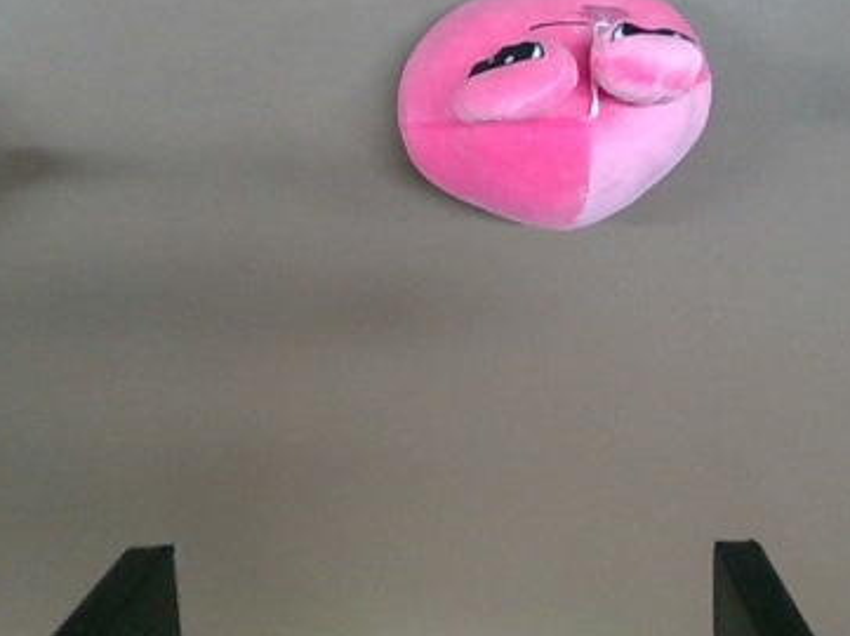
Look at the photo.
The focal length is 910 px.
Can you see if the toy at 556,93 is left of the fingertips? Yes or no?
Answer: No.
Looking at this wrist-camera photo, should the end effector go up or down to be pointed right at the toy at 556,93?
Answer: up
